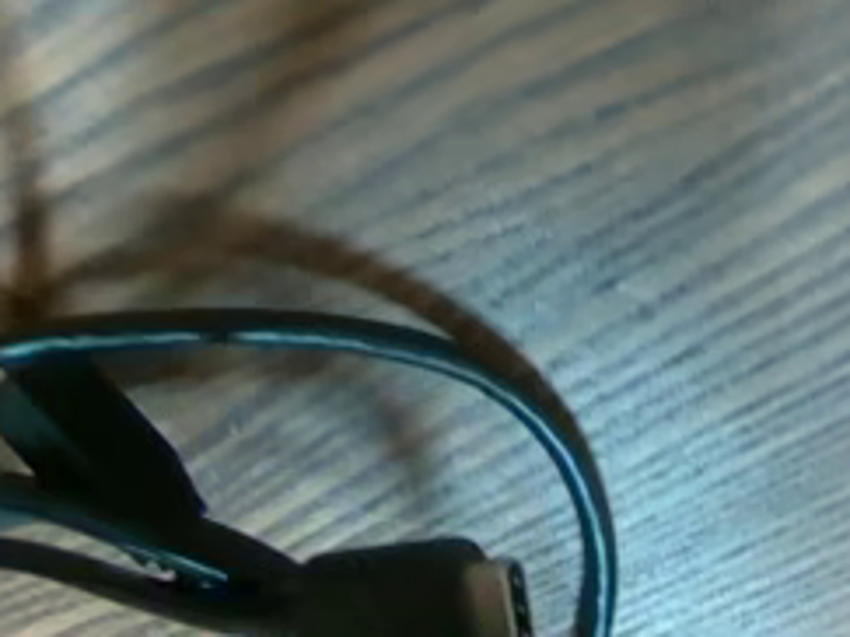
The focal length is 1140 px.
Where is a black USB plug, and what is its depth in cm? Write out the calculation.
Pixel: (411, 617)
Edges: (292, 612), (526, 612)
Apparent size = 526 - 292 = 234 px
Physical size ≈ 2.3 cm
Distance from the camera = focal length · physical size / apparent size = 1140 · 2.3 / 234 = 11.2 cm
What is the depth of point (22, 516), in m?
0.15
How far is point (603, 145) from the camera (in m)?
0.14
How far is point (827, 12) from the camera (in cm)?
13.1
